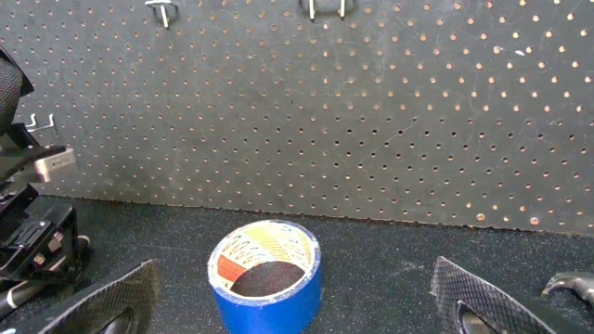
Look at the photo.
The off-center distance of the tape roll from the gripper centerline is 3 cm to the left.
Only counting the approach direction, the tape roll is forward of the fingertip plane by 14 cm.
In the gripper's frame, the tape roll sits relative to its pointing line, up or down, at 15 cm down.
